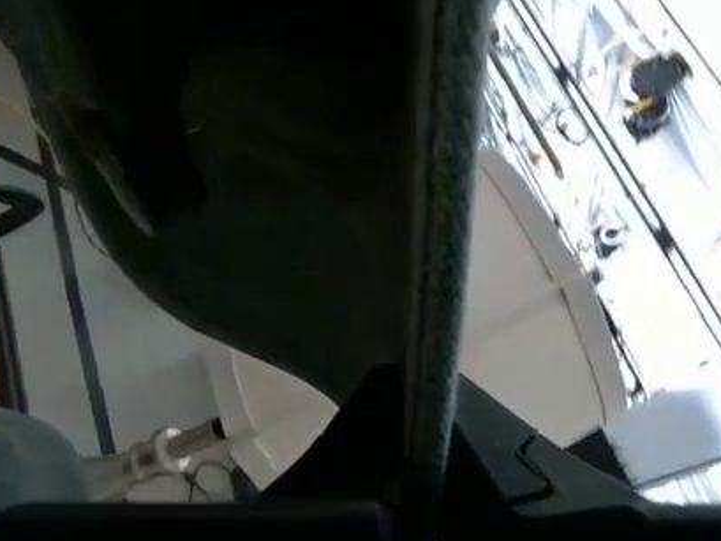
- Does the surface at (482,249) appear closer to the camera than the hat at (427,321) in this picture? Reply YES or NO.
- NO
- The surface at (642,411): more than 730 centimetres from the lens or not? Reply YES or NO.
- NO
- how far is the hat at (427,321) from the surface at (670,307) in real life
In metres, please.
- about 3.886 metres
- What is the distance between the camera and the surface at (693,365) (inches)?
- about 134.1 inches
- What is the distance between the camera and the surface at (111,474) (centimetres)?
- about 44.7 centimetres
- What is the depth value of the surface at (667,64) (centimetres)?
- about 340.5 centimetres
